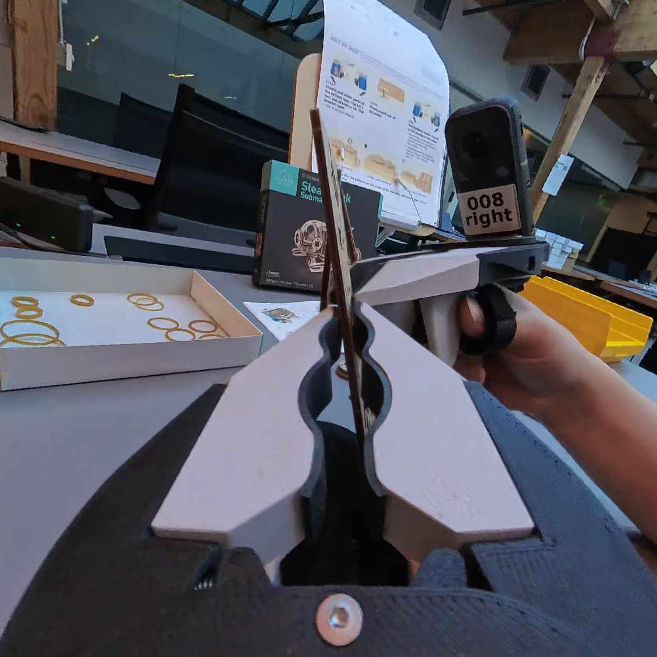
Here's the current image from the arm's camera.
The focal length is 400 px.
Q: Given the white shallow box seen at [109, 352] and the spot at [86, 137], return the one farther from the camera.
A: The spot at [86, 137].
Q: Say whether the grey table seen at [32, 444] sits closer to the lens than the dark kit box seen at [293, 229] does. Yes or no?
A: Yes.
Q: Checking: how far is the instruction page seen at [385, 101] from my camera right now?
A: Around 27.7 inches.
